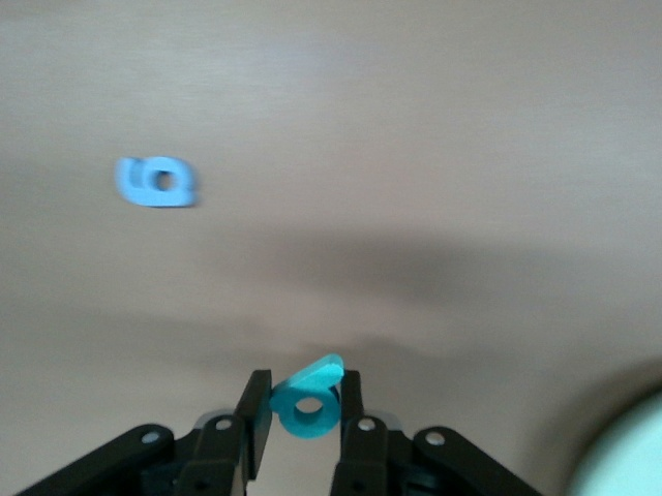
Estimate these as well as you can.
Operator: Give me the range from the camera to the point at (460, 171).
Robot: 0.203 m
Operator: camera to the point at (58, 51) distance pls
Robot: 0.185 m
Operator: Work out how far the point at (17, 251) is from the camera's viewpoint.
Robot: 0.202 m
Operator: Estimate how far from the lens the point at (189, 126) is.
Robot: 0.194 m
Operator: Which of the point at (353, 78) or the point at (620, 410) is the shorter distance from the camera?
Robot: the point at (353, 78)
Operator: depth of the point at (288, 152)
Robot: 0.198 m
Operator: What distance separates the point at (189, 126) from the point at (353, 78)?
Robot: 0.083 m
